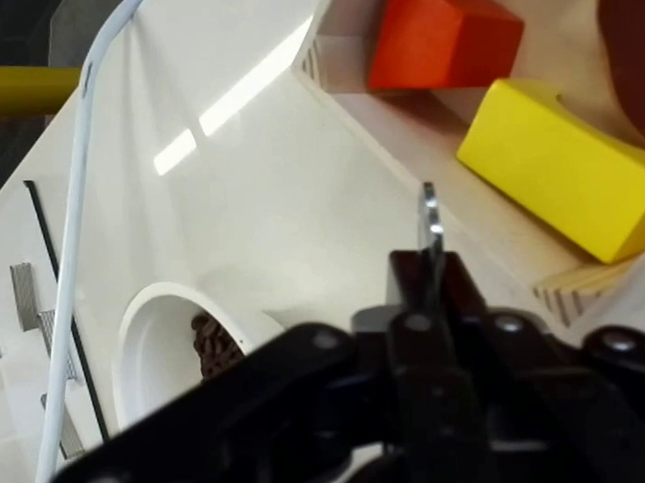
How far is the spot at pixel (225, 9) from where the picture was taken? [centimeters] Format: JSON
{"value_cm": 34.9}
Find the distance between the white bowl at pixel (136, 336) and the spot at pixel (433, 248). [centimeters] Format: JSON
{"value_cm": 22.5}
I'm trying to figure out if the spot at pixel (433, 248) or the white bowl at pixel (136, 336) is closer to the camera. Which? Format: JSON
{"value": "spot at pixel (433, 248)"}
